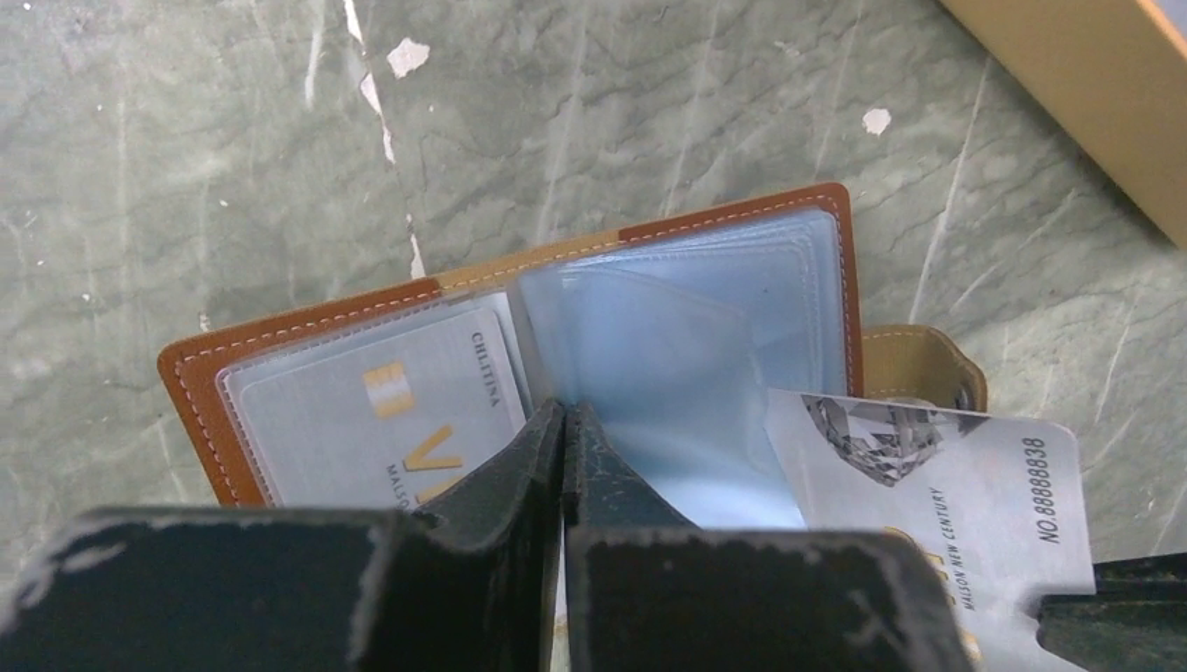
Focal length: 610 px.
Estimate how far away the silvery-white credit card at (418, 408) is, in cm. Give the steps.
Real size ≈ 5.9 cm
Edges: (253, 458), (514, 380)
Apparent size = √((514 − 253)² + (458 − 380)²) = 272 px
Depth = focal length × real size / apparent size = 610 × 5.9 / 272 = 13.2 cm
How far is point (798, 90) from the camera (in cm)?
14.4
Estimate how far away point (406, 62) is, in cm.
12.7
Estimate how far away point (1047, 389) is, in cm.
18.3
